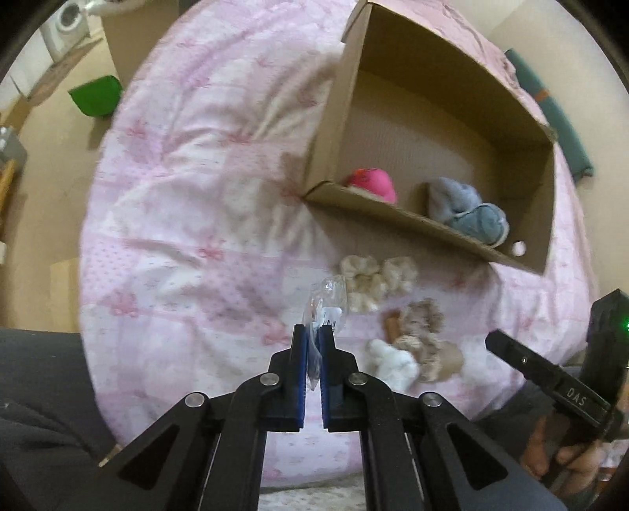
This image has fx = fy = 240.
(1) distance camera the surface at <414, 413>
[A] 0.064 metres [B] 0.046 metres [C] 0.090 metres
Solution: A
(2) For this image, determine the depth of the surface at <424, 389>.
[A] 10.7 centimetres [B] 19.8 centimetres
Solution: B
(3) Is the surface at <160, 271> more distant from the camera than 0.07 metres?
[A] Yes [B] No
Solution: A
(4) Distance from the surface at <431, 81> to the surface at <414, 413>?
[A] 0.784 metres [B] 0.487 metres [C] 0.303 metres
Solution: C
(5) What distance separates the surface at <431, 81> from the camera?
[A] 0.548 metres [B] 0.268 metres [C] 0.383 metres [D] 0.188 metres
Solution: D
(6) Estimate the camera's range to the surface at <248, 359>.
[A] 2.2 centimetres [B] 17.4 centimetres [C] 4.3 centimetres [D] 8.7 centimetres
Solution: B
